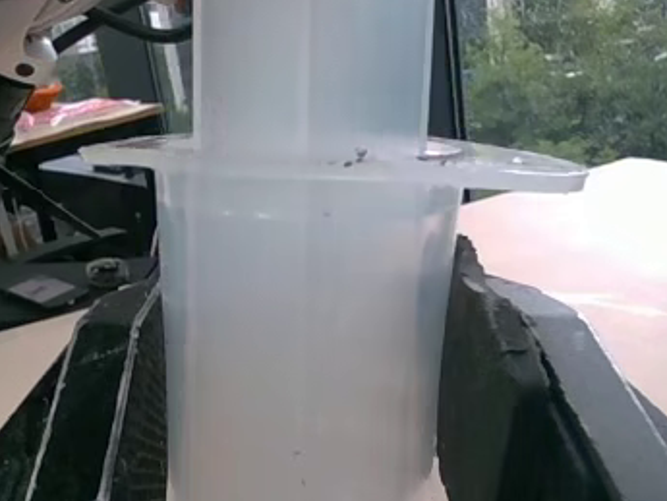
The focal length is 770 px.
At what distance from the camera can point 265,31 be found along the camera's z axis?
0.258 ft

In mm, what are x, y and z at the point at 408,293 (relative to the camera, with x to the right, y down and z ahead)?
(8, 4, 82)

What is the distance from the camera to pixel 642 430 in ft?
0.217

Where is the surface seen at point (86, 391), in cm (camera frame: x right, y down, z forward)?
(-2.3, 1.3, 6.7)

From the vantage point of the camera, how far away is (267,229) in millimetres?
79

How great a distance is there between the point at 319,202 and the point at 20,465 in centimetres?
3.8

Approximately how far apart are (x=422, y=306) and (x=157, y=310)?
2.9 cm

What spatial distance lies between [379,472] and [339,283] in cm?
2.3

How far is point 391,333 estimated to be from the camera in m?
0.082

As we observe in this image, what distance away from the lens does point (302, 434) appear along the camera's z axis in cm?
8.4

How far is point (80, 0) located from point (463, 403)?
0.191m

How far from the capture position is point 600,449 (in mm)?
64

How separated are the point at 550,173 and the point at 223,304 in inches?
1.41

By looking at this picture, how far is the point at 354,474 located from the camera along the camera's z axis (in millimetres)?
86

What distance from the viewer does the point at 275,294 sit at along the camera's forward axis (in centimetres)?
8.0

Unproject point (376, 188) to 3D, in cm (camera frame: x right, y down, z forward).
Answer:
(0.4, -0.6, 7.7)

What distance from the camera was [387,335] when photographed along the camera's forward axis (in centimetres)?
8.2

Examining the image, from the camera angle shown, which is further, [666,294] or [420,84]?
[666,294]

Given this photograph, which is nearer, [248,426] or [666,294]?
[248,426]
